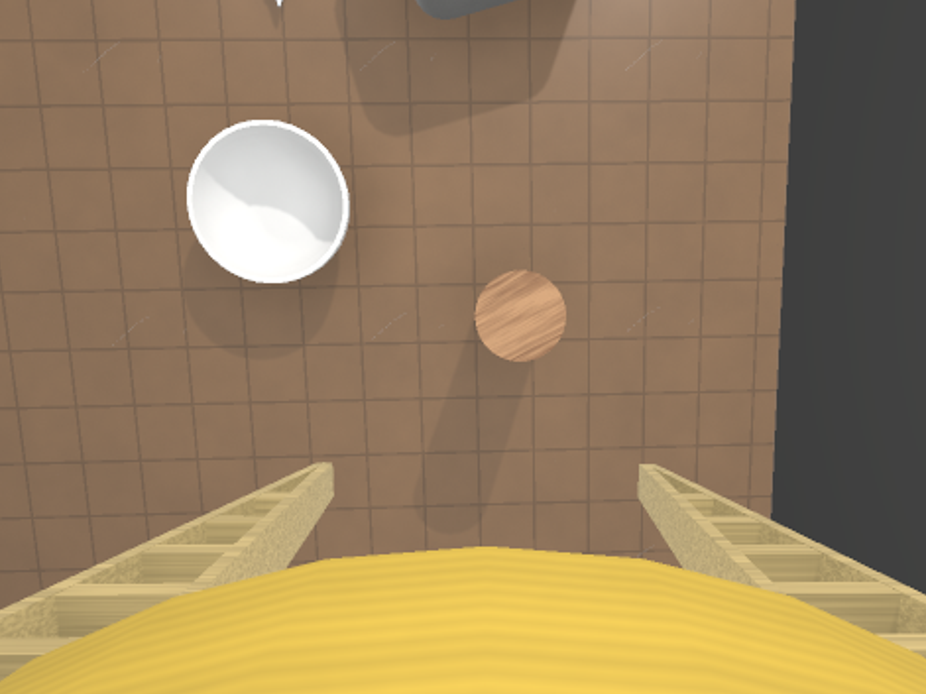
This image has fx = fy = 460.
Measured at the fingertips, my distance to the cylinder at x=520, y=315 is 5 in.
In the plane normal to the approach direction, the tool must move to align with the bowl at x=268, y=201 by 6 in to the left and 4 in up.
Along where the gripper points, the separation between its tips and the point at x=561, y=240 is 8 in.
